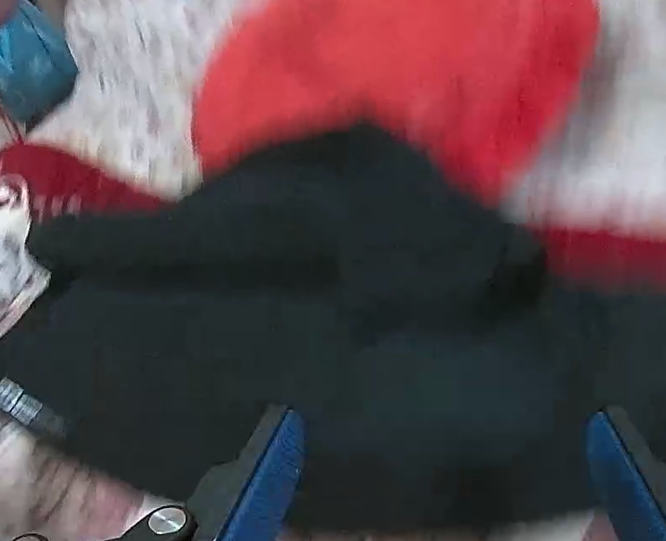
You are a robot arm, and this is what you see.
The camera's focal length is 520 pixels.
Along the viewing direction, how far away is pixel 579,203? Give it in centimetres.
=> 31.9 cm
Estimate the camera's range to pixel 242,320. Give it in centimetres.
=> 30.1 cm
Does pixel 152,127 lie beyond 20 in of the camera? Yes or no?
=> yes
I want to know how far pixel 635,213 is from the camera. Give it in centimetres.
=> 26.8 cm
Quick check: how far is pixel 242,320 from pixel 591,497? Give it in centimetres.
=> 21.0 cm
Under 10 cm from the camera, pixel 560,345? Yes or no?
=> no
